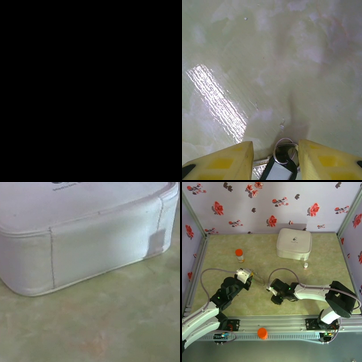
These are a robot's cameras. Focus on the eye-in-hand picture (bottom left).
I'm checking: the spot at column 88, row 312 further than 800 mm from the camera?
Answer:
no
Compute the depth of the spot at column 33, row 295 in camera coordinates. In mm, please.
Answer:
approx. 435 mm
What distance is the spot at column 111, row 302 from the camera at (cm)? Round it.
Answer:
approx. 43 cm
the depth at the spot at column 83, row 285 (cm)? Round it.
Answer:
approx. 46 cm
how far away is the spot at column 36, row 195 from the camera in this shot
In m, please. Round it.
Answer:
approx. 0.47 m
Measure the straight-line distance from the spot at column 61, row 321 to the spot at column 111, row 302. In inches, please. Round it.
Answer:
approx. 3 in
